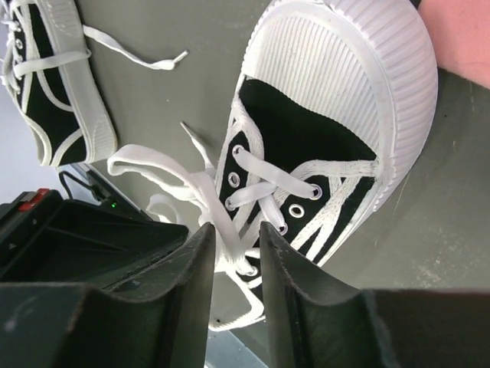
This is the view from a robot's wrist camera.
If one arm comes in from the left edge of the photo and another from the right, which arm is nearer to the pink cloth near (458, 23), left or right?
right
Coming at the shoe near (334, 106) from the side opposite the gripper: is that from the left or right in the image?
right
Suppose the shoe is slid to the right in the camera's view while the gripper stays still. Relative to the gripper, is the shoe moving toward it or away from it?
away from it
